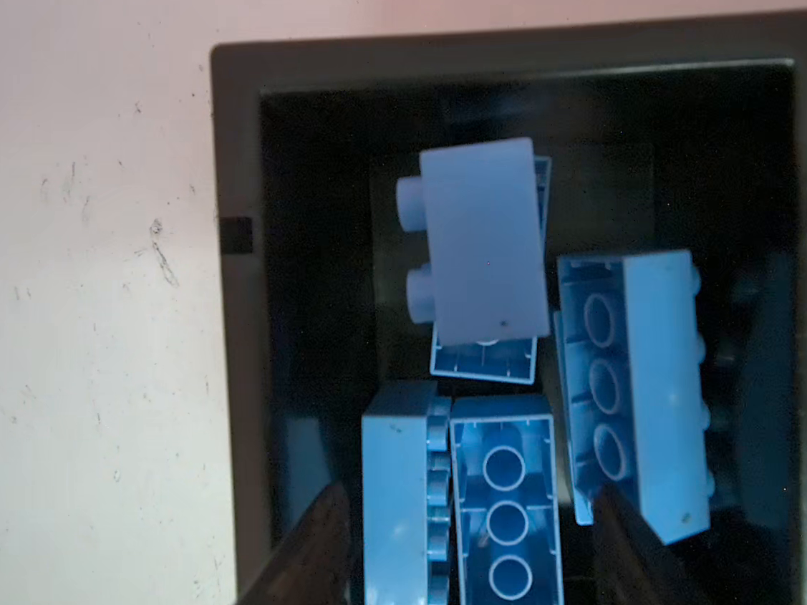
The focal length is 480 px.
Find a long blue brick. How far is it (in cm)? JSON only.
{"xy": [634, 386], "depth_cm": 11.4}
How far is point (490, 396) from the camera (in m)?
0.16
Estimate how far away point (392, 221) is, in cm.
17.0
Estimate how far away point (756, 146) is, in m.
0.10
